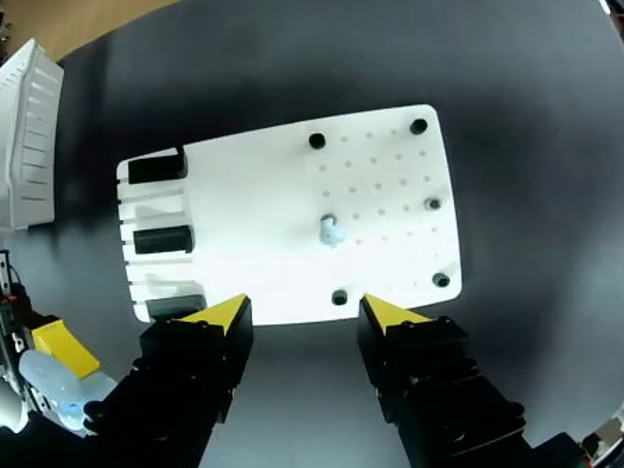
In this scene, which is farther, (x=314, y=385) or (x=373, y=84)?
(x=314, y=385)

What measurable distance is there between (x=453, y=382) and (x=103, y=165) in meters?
0.339

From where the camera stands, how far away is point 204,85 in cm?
23.4

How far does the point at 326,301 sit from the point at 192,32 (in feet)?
0.950

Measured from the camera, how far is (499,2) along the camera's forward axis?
0.194 metres

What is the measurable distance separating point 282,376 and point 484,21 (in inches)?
15.55

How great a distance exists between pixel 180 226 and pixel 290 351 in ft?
0.461

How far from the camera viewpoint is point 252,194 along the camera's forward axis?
22.9cm

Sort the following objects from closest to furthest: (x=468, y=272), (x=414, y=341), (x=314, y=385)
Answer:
1. (x=414, y=341)
2. (x=468, y=272)
3. (x=314, y=385)

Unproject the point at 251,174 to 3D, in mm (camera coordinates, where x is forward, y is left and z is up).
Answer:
(228, 48, 47)

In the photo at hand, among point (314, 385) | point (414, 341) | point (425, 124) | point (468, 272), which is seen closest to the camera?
point (414, 341)

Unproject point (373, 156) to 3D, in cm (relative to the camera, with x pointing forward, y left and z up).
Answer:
(21.8, -4.8, 5.9)

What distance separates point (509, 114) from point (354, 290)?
207mm

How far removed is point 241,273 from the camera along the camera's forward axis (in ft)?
0.772

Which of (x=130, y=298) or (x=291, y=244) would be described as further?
(x=130, y=298)

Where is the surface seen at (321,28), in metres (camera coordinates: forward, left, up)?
(0.219, -0.008, 0.184)

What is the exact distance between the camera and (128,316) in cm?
26.1

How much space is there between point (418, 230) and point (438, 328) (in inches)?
5.60

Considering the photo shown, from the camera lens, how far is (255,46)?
8.92 inches

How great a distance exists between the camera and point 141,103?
0.243m

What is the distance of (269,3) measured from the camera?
222 millimetres

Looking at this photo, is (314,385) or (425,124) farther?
(314,385)

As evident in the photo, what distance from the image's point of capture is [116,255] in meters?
0.257
